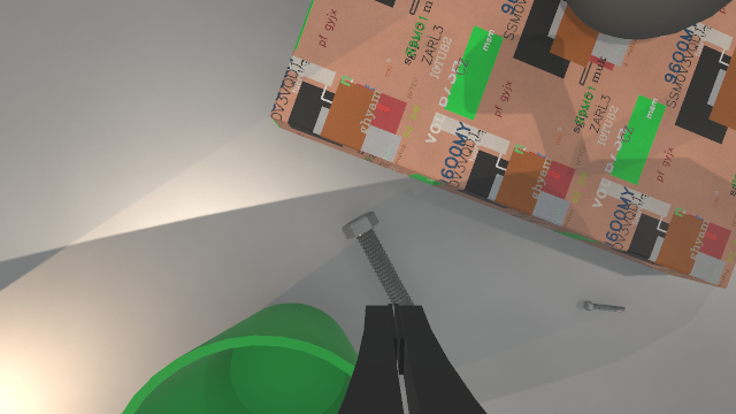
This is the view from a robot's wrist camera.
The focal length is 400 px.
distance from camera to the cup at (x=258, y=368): 20.1 centimeters
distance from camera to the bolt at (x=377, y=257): 19.6 centimeters
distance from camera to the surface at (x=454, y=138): 17.6 centimeters
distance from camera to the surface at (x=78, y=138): 19.4 centimeters
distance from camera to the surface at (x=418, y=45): 17.3 centimeters
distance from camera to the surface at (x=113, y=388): 20.0 centimeters
